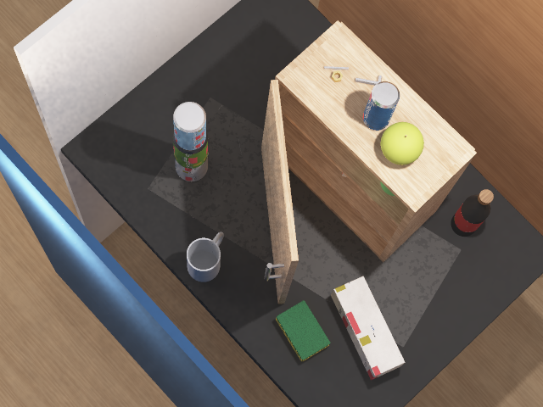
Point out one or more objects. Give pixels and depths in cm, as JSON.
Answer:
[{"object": "mug", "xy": [204, 258], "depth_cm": 271.5}, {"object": "box", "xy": [367, 327], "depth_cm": 262.6}]

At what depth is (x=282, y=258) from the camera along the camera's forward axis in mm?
2465

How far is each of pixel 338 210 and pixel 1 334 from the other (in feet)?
4.342

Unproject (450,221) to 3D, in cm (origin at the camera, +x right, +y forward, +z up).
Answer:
(40.9, 277.2, -4.2)

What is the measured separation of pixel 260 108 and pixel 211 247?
36.9 centimetres

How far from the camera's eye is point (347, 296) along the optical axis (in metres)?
2.642

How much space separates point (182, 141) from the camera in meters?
2.501

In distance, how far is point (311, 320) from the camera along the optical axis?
266.2 centimetres

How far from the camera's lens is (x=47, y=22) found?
2237 millimetres

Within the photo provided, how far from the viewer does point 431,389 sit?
3618 mm

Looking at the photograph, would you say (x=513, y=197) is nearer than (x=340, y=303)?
No

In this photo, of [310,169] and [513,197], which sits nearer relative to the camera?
[310,169]

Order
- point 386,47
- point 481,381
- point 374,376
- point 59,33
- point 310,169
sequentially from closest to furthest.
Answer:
point 59,33
point 374,376
point 310,169
point 386,47
point 481,381

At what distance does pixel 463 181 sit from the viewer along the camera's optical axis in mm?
2799

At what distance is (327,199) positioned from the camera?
108.46 inches

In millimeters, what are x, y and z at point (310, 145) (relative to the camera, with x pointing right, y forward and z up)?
(84, 2641, 126)

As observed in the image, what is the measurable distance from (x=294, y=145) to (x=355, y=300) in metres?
0.362

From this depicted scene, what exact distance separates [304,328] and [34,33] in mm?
882
